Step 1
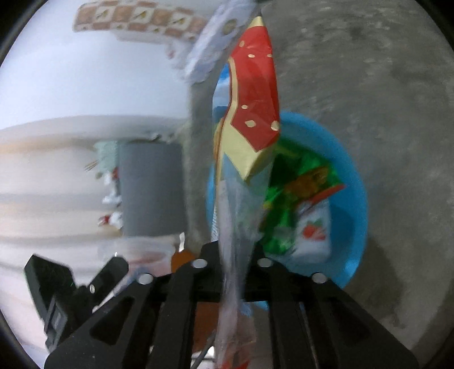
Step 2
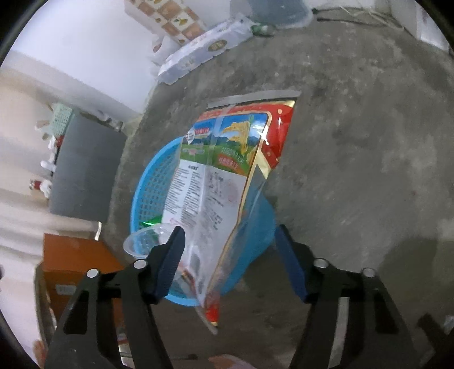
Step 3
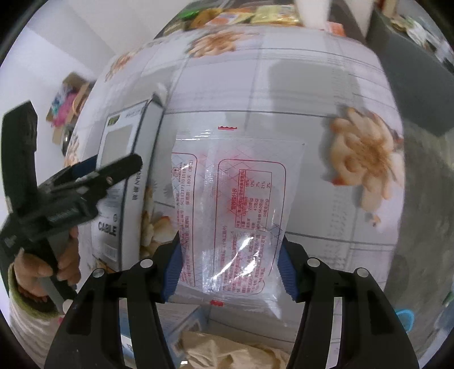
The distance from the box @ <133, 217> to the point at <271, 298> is 0.148 metres.
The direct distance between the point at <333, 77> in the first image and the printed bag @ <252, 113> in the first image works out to 0.391 metres.
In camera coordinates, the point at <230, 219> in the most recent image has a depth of 0.105 metres.
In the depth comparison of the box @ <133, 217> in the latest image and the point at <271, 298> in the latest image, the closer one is the point at <271, 298> in the latest image.
